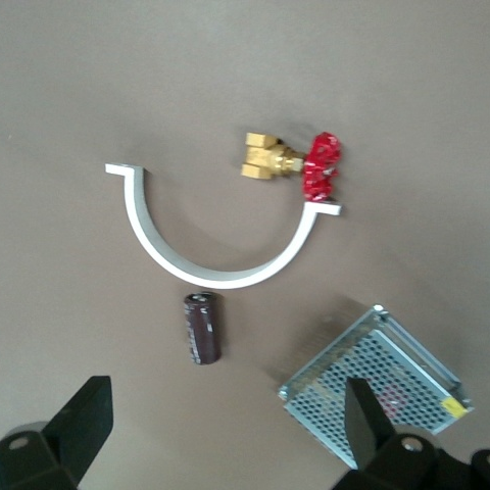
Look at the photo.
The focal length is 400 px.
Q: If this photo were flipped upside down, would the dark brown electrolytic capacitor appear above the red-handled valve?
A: Yes.
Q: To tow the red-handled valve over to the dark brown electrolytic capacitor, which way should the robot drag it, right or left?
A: Left.
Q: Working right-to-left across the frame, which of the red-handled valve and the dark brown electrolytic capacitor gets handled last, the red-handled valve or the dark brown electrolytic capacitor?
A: The dark brown electrolytic capacitor.
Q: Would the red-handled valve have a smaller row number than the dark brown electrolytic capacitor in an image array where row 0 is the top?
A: Yes.
